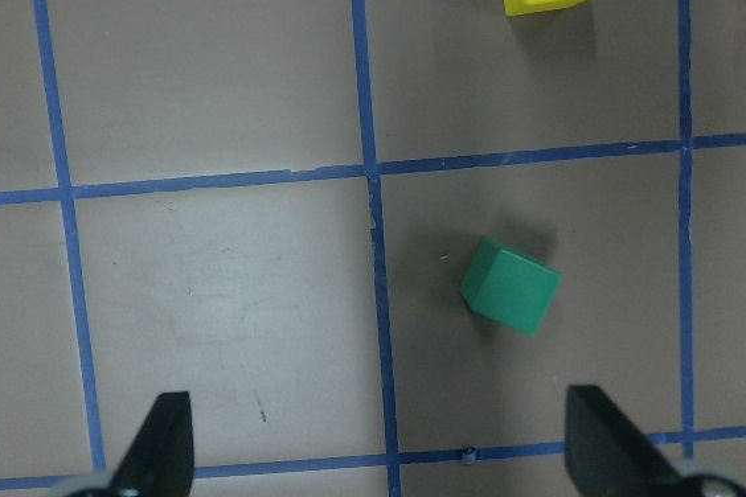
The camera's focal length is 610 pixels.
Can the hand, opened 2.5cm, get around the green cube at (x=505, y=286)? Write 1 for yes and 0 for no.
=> 0
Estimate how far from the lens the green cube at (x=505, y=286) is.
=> 43.5cm.
